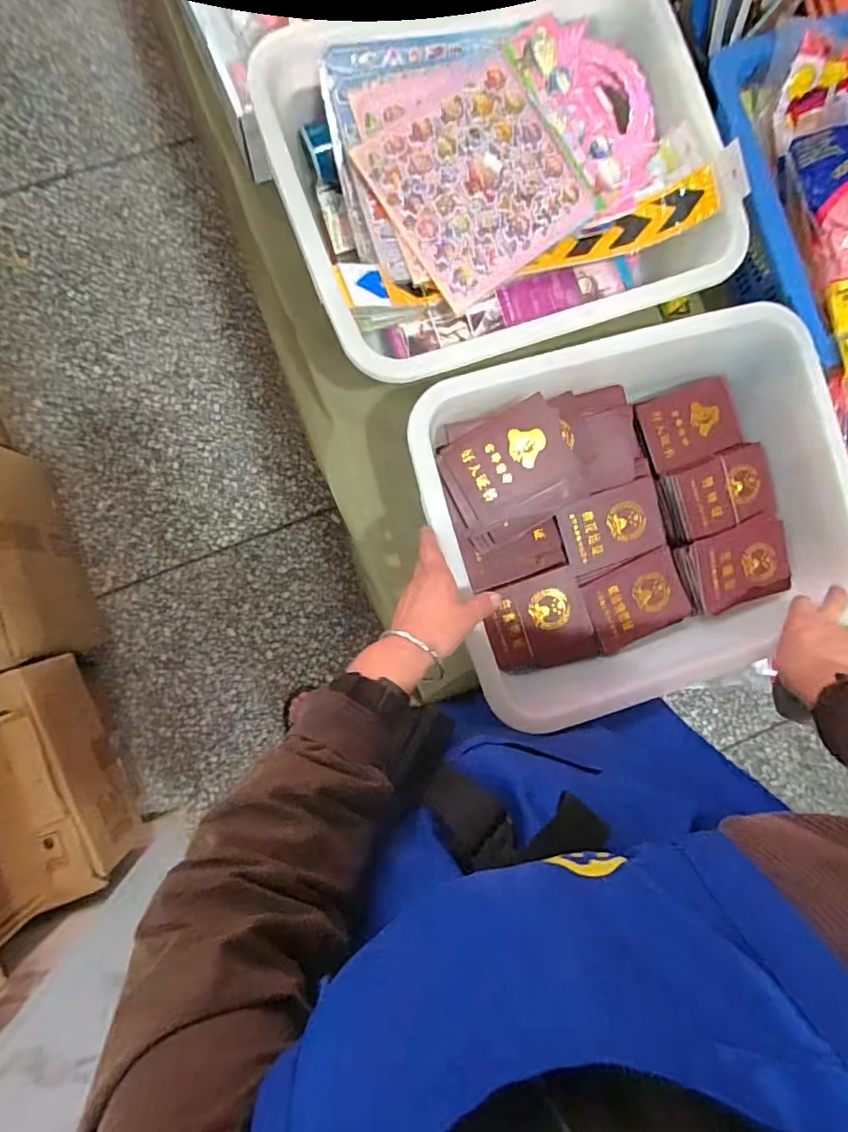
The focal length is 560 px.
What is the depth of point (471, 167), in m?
0.61
